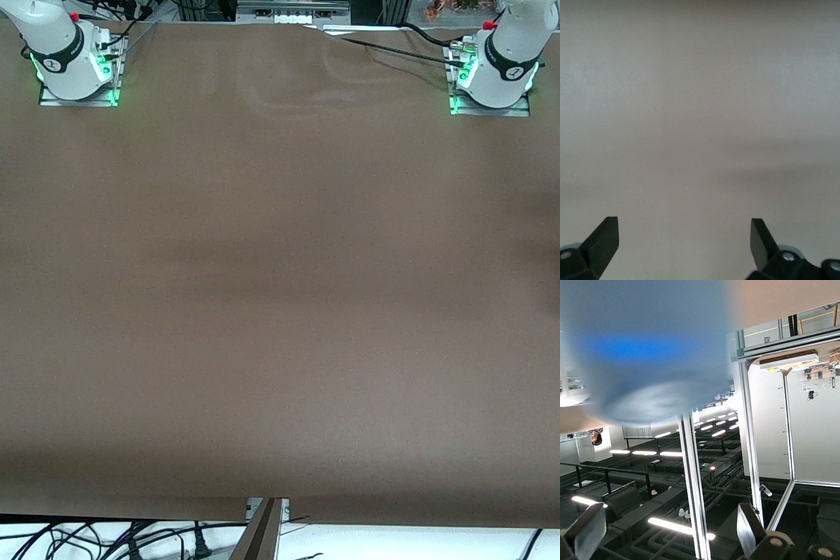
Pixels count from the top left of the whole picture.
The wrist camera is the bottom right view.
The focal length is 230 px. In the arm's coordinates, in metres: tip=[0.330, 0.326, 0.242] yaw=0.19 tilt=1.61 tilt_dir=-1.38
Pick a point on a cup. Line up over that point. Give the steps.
Cup: at (644, 350)
Going straight down, the gripper lands at: (638, 293)
Offset right in the image ≈ 0.000 m
Offset up in the image ≈ 0.018 m (as if seen from straight overhead; perspective puts the point's pixel below the landing spot)
Image right, in the arm's axes = (cos(yaw), sin(yaw)) = (cos(0.19), sin(0.19)) = (0.982, 0.189)
Image up, in the arm's axes = (-sin(yaw), cos(yaw)) = (-0.189, 0.982)
Move = offset right × image right + offset up × image up = 0.000 × (0.982, 0.189) + 0.018 × (-0.189, 0.982) = (-0.003, 0.018) m
Target = tip + move = (0.330, 0.326) + (-0.003, 0.018) = (0.327, 0.344) m
Length of the move = √((-0.003)² + 0.018²) = 0.018 m
Lined up before the move (within 0.02 m)? 0.018 < 0.02, so yes
